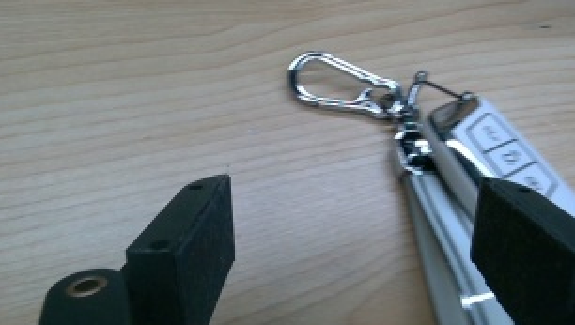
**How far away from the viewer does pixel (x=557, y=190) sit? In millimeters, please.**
127 mm

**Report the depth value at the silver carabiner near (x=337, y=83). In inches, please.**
7 in

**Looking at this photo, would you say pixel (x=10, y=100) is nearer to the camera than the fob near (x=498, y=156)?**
no

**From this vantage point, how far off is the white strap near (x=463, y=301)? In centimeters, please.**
11 cm

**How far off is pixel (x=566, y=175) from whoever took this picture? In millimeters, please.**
154 mm

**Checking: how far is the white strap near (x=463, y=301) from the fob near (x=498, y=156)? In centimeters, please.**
5 cm

